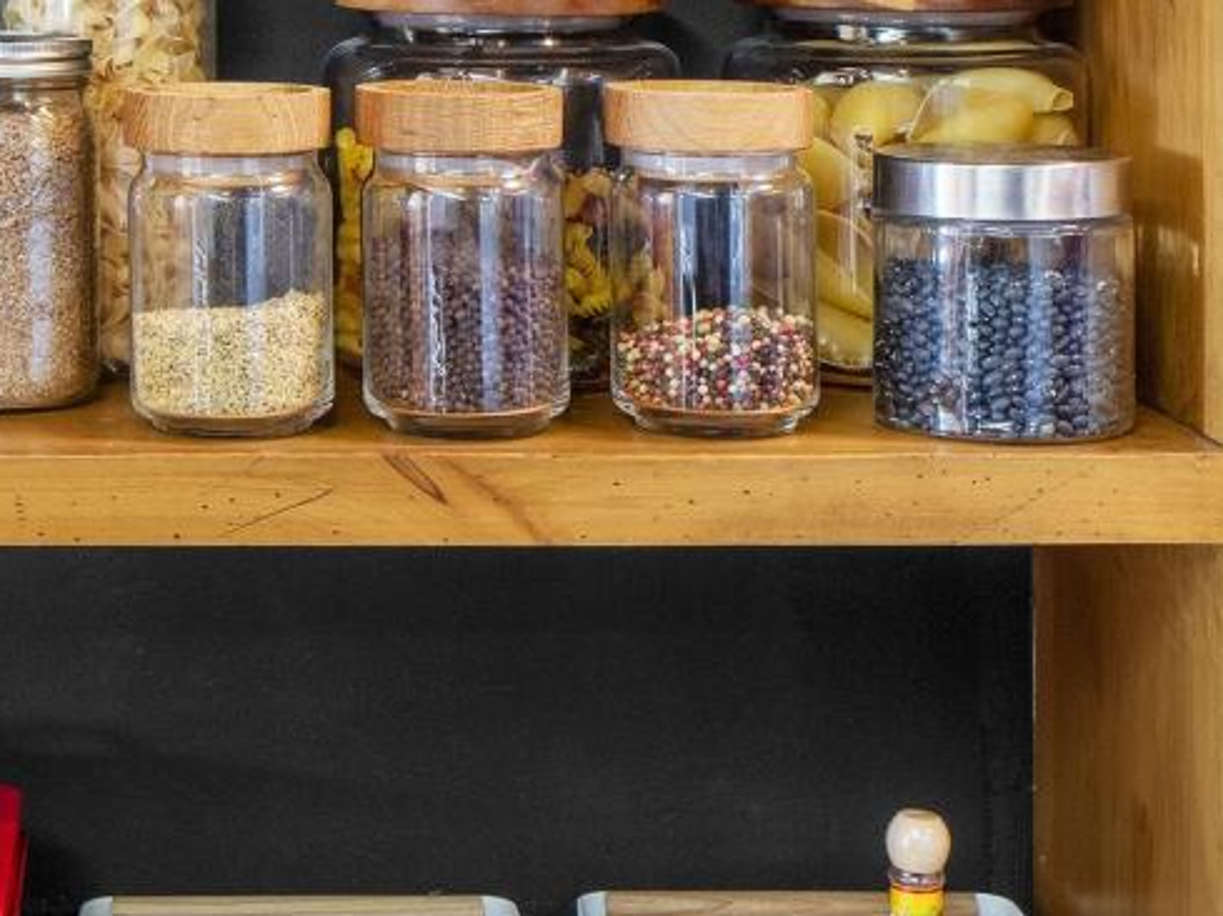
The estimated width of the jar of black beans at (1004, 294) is 0.4ft.
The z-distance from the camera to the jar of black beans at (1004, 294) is 6.2ft.
